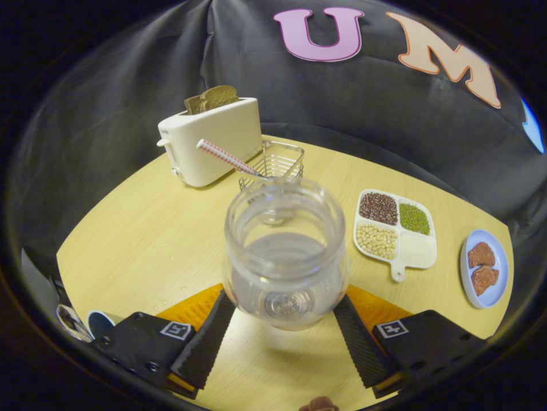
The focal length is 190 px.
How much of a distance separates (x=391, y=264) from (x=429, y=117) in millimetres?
462

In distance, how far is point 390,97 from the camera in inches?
13.99

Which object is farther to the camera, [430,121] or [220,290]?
[430,121]

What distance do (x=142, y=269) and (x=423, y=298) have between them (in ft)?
1.509

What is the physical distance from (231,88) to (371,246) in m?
0.463

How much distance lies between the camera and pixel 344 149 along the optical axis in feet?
1.953

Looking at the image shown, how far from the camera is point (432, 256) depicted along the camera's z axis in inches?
7.85

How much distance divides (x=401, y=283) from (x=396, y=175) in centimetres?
28.5

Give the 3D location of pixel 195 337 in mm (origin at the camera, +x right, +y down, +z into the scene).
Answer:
(-40, 71, 62)

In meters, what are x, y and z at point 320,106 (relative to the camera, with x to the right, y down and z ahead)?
(0.150, -0.385, 0.534)

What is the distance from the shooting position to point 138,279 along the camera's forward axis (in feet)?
0.789

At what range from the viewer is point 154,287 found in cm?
23.0

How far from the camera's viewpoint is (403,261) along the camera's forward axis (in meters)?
0.205

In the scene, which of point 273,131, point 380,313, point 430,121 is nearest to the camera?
point 380,313

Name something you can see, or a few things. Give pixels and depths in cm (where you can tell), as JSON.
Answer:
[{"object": "orange coaster", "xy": [192, 308], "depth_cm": 9.3}, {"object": "open bottle", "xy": [285, 251]}]

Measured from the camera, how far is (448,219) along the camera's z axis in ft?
0.833

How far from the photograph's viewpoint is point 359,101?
1.423 ft

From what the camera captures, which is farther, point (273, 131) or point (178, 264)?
point (273, 131)
